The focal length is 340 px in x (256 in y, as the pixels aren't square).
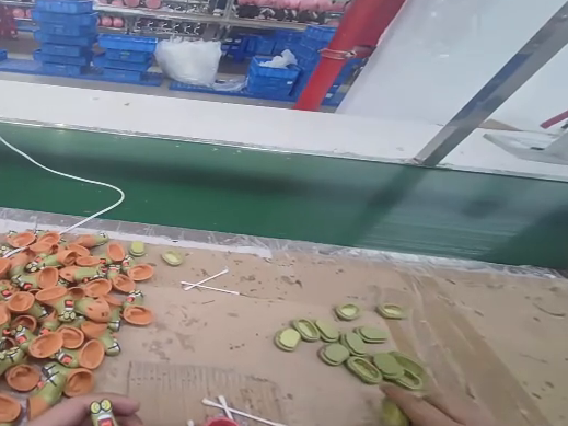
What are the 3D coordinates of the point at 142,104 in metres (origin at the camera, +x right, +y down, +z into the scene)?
(-0.398, -0.437, 0.954)

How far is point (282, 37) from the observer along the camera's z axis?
5.850m

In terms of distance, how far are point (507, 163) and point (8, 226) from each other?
50.50 inches

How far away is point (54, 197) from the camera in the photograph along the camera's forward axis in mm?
499

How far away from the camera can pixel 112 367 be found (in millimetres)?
322

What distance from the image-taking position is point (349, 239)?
3.694 ft

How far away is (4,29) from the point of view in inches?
140.55

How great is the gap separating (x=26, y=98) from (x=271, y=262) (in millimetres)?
914

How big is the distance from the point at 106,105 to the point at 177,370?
3.036 feet

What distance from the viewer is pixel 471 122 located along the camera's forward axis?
3.205 feet

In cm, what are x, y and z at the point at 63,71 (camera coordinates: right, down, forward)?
(-196.2, -180.6, 269.9)

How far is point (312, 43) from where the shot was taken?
11.488 ft

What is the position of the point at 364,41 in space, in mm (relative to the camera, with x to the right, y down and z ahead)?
(329, -1035, 1836)

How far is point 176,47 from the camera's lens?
10.576 ft

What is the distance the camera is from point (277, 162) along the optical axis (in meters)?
0.862
